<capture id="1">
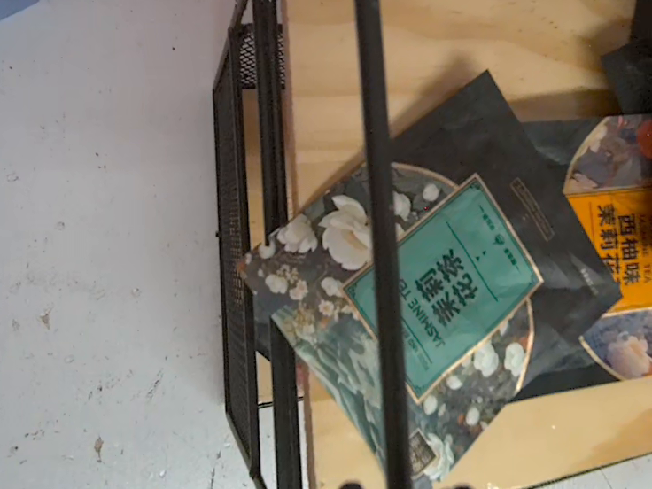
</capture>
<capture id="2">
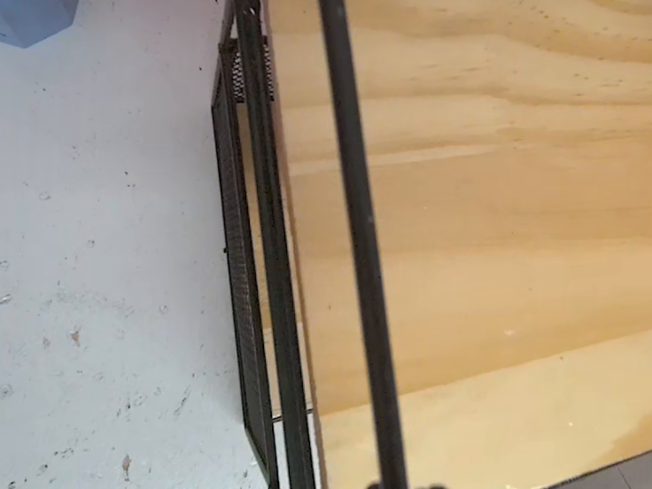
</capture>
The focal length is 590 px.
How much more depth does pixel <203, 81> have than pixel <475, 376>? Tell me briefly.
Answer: 14.9 centimetres farther.
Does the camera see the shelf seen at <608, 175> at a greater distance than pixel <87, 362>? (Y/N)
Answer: N
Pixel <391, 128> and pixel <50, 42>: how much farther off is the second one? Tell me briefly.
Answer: Pixel <50, 42> sits 13.8 centimetres further back.
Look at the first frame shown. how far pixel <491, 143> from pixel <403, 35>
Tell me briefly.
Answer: It's about 4.0 centimetres.
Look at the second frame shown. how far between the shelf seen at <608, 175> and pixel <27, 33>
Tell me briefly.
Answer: My estimate is 26.1 centimetres.
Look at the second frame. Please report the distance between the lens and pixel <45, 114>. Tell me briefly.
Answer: Looks like 30.1 centimetres.
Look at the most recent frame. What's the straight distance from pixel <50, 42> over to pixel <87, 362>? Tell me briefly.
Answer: My estimate is 14.6 centimetres.
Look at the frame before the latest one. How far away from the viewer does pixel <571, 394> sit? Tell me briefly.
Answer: Somewhere near 19.1 centimetres.
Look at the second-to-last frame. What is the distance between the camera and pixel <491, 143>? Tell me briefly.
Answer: Its depth is about 17.4 centimetres.
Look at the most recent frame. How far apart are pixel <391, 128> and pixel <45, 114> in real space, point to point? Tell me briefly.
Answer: It comes to 20.7 centimetres.
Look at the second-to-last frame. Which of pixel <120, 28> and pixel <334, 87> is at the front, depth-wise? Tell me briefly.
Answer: Pixel <334, 87> is the nearer one.
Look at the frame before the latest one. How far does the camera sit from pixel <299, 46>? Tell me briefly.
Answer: It's about 17.0 centimetres away.
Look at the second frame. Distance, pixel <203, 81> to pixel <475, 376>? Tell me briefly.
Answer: About 21.6 centimetres, straight-line.
